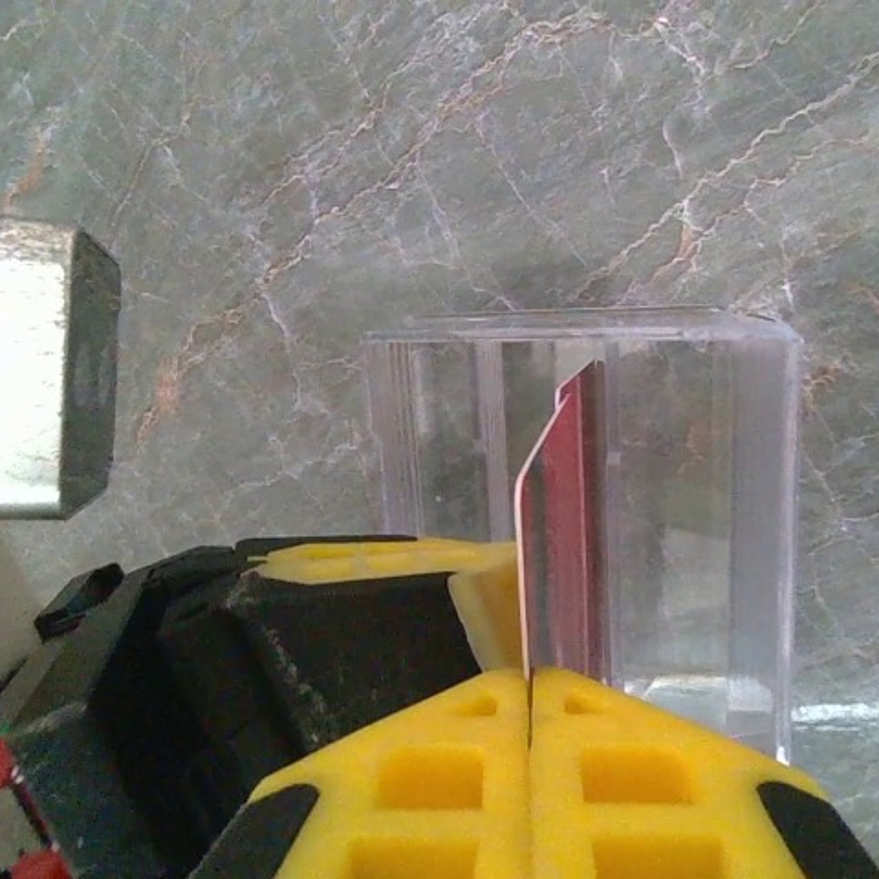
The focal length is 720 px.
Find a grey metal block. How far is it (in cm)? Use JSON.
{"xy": [32, 367], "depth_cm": 9.9}
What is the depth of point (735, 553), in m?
0.191
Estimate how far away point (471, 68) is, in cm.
19.4
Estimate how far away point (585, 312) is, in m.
0.194
